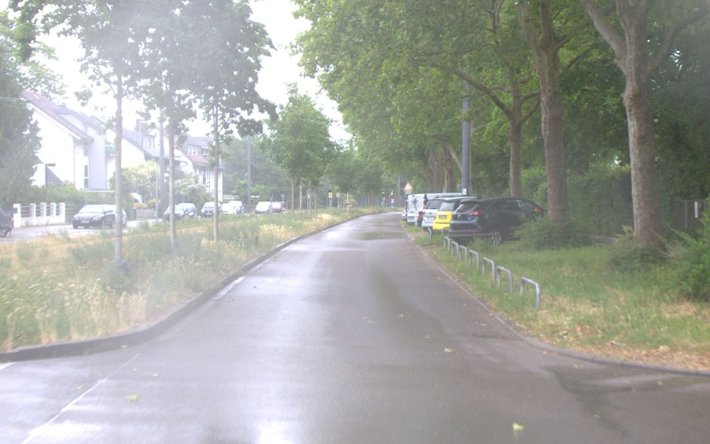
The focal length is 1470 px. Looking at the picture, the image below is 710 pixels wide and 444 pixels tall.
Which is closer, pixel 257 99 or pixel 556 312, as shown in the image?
pixel 556 312

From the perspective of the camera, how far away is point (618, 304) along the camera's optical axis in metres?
20.5

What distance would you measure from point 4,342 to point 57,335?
0.52 m

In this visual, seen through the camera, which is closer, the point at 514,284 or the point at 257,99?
the point at 514,284

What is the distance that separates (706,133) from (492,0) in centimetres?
984

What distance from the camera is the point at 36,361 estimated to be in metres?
14.0

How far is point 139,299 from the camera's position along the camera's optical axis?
16981mm

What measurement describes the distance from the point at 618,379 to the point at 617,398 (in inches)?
57.2

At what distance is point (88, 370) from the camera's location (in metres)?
14.3

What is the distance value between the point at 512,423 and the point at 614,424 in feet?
2.65

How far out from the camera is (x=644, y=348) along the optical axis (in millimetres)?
15923

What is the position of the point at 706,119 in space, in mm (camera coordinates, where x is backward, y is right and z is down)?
(-38343, 9176, -2657)

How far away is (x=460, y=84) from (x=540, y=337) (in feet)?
101

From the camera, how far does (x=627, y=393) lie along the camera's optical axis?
12.5 meters

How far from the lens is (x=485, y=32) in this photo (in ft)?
147

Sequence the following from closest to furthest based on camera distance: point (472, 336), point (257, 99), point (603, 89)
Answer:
point (472, 336), point (257, 99), point (603, 89)

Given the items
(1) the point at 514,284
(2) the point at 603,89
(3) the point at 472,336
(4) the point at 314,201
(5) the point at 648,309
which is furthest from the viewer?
(4) the point at 314,201

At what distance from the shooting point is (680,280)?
24278 mm

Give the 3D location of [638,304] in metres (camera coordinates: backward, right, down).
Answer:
(-20.89, 4.02, 1.17)

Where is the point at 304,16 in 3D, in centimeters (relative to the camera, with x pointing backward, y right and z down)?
(-5171, -179, -719)

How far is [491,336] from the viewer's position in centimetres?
1812

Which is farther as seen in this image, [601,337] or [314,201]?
[314,201]

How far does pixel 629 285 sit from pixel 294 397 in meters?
13.1
